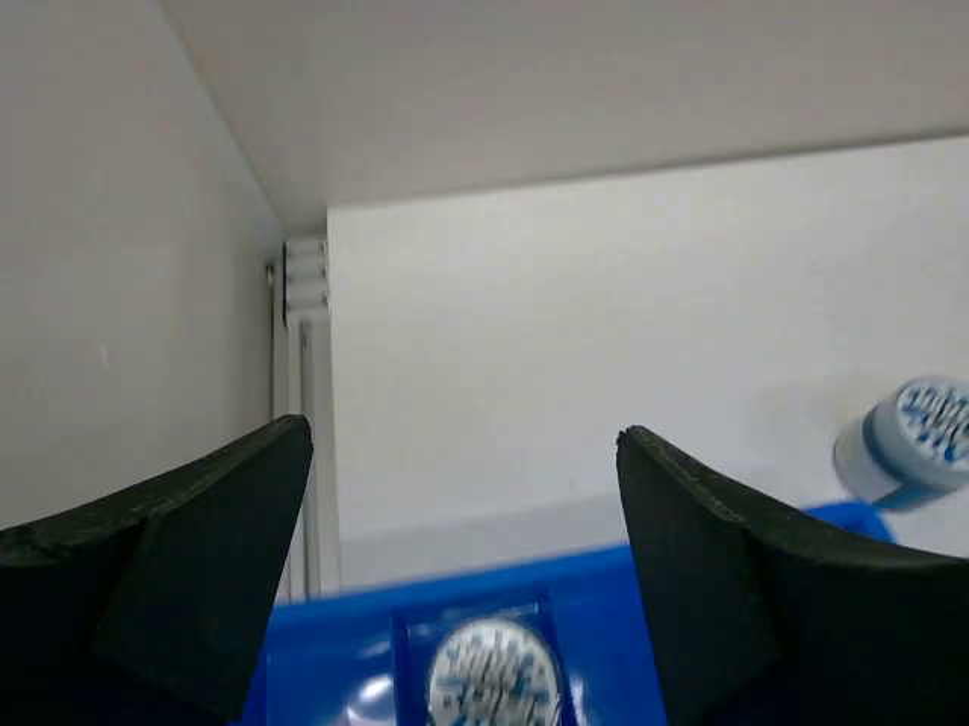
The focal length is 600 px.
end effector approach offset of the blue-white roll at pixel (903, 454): 9.9 centimetres
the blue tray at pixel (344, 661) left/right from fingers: left 7.4 centimetres
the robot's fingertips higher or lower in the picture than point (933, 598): higher
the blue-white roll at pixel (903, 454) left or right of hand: right
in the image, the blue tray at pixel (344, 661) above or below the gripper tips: below
